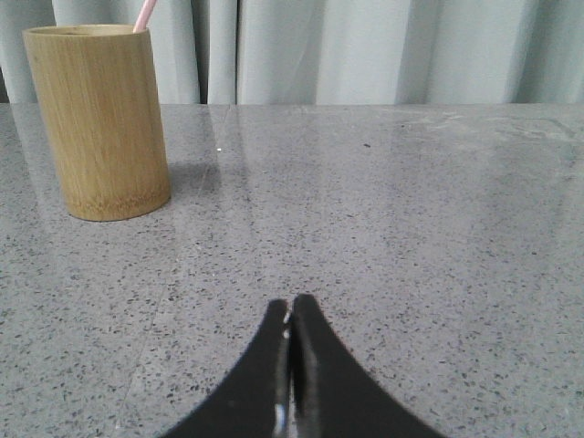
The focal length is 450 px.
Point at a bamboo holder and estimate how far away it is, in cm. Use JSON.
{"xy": [99, 119], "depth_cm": 29.6}
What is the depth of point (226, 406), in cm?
6.8
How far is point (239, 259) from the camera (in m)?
0.288
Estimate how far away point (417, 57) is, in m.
0.656
